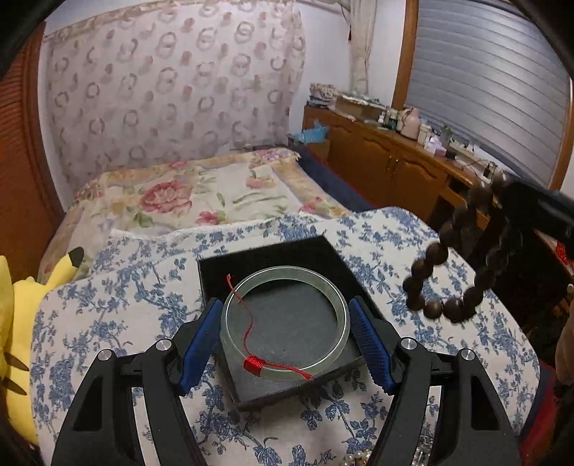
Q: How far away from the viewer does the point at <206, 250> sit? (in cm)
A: 27.2
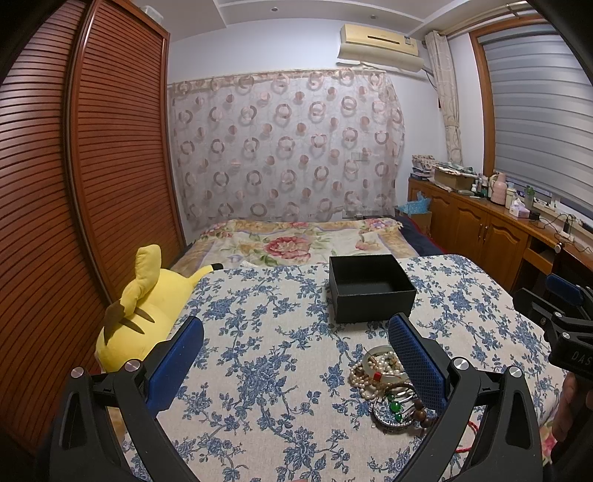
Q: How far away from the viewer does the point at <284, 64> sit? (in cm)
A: 162.8
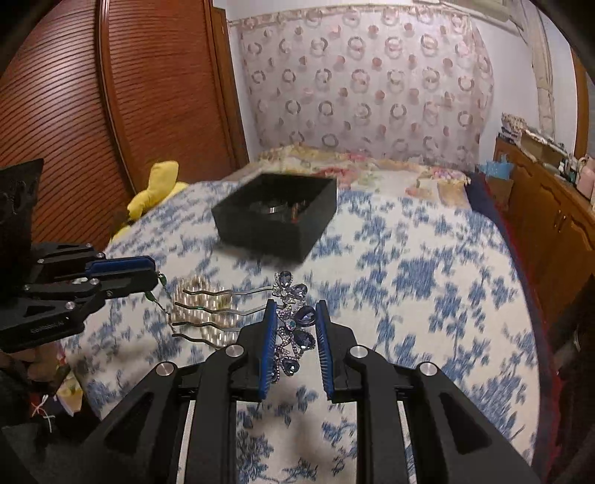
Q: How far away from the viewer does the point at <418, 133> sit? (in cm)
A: 160.9
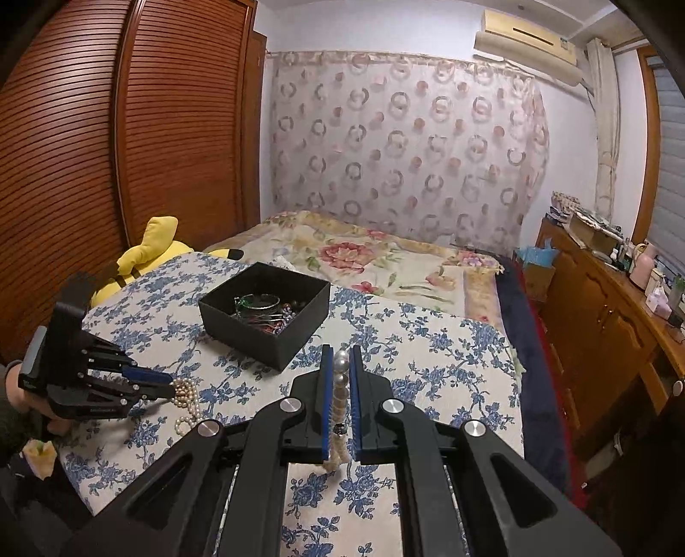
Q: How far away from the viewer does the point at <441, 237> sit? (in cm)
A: 204.4
